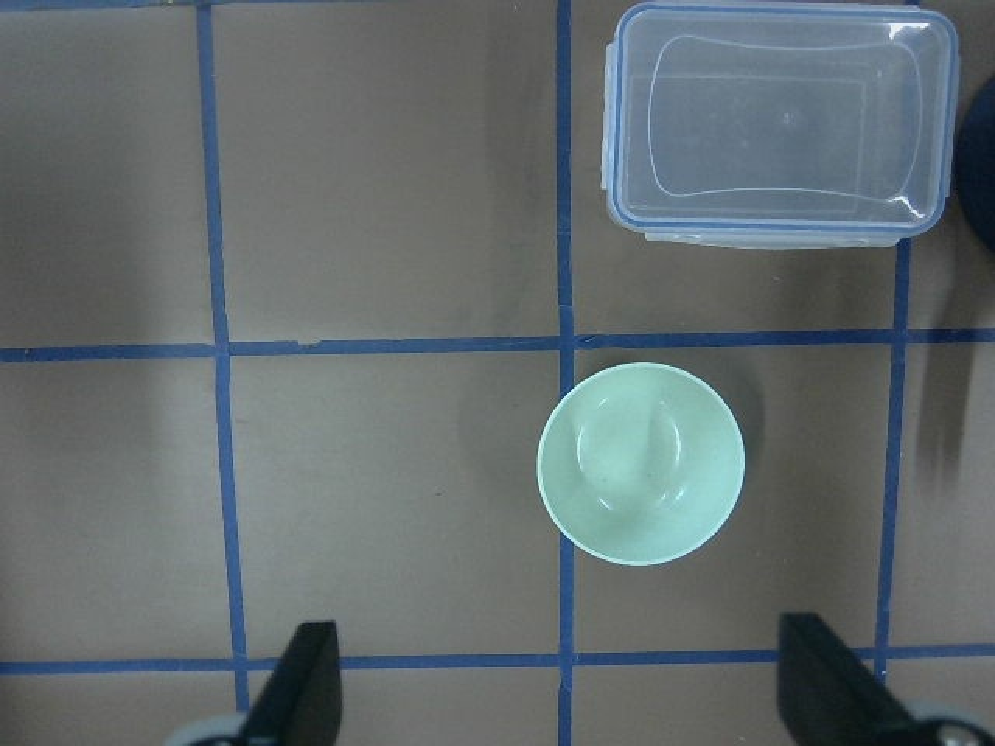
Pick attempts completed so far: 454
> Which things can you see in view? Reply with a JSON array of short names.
["pale green bowl", "clear plastic container with lid", "dark round object at the right edge", "blue tape grid", "gripper fingers"]
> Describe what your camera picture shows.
A pale green bowl and a clear lidded plastic container sit on a greyish-brown surface marked with a blue tape grid, with a dark round object partly visible at the right edge and two dark gripper fingers at the bottom.
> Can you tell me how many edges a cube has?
A cube has 12 edges.
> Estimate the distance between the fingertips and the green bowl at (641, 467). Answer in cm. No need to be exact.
37
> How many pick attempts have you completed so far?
I have completed 454 pick attempts so far.
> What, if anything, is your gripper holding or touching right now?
My gripper isn't holding or touching anything.
